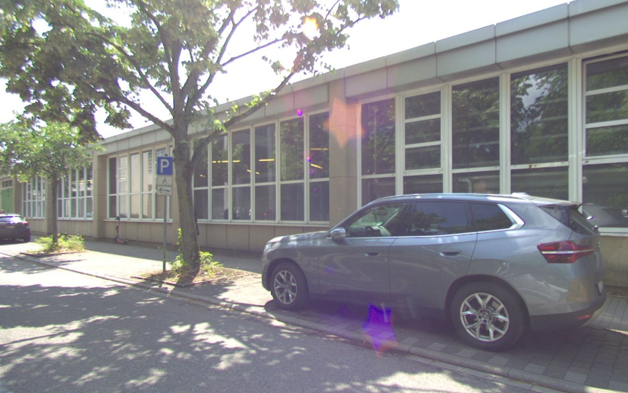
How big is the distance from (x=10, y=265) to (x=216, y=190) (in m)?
6.67

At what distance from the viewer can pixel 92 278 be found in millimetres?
9699

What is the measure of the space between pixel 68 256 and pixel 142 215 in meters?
4.08

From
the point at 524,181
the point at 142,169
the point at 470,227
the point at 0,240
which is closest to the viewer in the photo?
the point at 470,227

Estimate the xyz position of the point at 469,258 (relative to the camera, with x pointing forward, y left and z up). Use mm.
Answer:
(4236, -1653, -636)

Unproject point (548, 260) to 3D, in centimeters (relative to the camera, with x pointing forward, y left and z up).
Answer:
(388, -227, -61)

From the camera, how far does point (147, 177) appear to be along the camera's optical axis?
17801 mm

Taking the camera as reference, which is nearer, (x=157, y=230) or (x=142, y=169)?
(x=157, y=230)

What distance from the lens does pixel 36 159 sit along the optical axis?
13.8 meters

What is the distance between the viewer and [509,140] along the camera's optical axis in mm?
7871

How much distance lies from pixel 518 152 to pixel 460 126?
138 cm

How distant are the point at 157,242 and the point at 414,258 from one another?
14.2 metres

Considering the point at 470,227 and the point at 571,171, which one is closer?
the point at 470,227

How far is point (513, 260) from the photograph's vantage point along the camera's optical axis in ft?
13.1

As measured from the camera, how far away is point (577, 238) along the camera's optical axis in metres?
3.94

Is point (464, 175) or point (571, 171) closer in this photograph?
point (571, 171)

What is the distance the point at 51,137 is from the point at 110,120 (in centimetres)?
580

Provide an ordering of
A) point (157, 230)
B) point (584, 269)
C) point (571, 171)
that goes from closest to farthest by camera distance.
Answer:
point (584, 269) < point (571, 171) < point (157, 230)

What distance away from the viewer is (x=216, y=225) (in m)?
13.8

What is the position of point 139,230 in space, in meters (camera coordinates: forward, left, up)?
(17.60, 7.64, -1.44)

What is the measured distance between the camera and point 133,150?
17789mm

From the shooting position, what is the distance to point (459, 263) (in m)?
4.32

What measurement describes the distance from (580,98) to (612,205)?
1.89m
